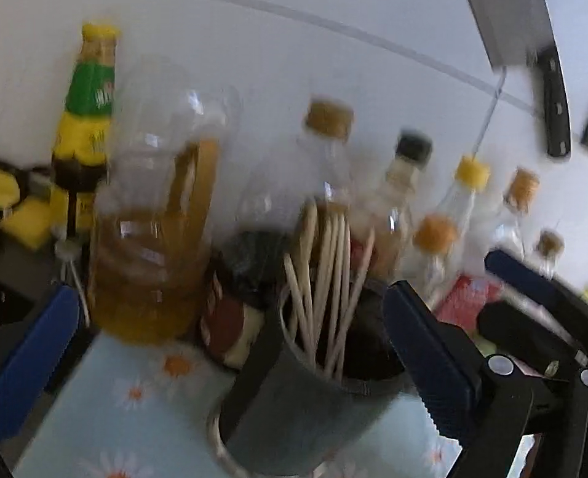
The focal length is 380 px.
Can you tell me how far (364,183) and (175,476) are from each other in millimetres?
324

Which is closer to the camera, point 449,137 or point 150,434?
point 150,434

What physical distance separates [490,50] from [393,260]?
0.223 m

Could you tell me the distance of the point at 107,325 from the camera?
329 millimetres

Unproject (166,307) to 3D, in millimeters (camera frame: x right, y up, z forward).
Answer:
(-113, -65, 328)

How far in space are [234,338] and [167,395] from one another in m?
0.082

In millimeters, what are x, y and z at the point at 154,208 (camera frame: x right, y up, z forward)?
(-113, 23, 291)

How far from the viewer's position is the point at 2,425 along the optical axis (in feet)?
0.187

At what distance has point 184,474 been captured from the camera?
0.834 feet

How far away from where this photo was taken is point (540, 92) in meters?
0.319

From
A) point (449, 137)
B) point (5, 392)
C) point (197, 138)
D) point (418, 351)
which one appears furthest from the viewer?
point (449, 137)

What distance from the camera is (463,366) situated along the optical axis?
0.263 ft

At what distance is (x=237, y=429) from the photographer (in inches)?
10.00

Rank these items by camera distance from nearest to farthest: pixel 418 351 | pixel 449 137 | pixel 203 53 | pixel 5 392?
pixel 5 392, pixel 418 351, pixel 203 53, pixel 449 137

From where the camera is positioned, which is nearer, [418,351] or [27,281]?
[418,351]

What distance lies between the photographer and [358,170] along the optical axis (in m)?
0.378

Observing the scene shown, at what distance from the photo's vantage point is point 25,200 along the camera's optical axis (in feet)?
1.303

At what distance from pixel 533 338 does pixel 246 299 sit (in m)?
0.223

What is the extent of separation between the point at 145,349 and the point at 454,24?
16.90 inches

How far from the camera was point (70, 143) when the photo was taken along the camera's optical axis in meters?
0.303

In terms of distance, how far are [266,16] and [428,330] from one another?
12.28 inches

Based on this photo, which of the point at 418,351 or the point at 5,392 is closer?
the point at 5,392

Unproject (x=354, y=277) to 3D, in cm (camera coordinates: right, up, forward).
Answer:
(4.4, -2.8, 27.1)
